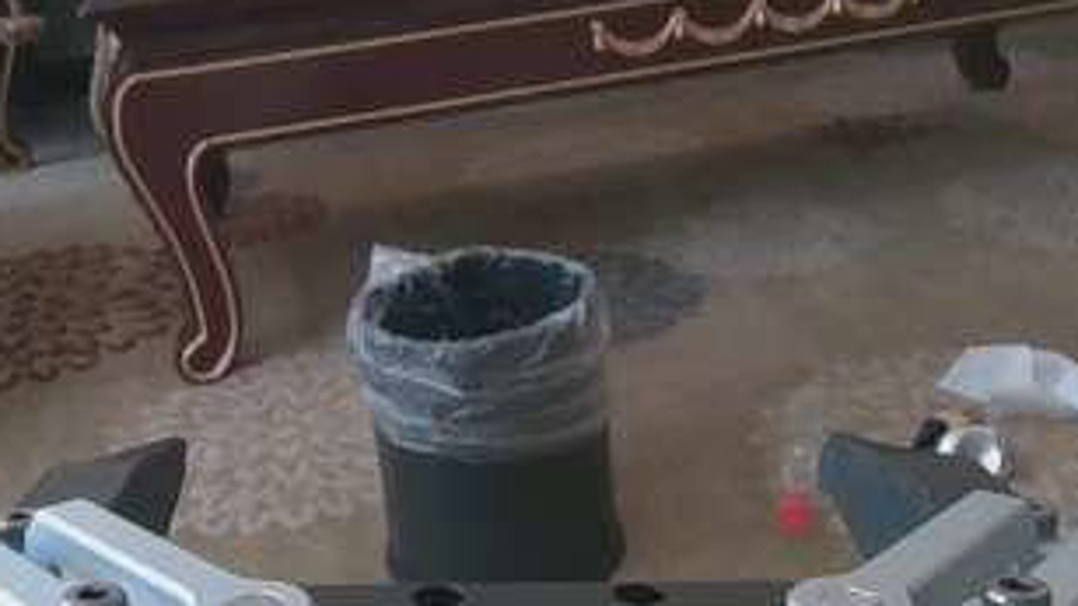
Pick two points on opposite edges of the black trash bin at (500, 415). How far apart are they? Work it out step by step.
Real size ≈ 19.7 cm
Edges: (375, 424), (602, 409)
Size in the image = sqrt((602 - 375)^2 + (424 - 409)^2) = 227 px
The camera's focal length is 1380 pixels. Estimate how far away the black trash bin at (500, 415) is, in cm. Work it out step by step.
Distance from the camera = focal length * real size / size in the image = 1380 * 19.7 / 227 = 119.8 cm
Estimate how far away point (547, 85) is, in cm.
171.2
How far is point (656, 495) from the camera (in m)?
1.38
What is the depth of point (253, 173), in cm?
264.2
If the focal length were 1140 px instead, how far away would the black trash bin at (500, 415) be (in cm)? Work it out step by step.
Distance from the camera = focal length * real size / size in the image = 1140 * 19.7 / 227 = 98.9 cm
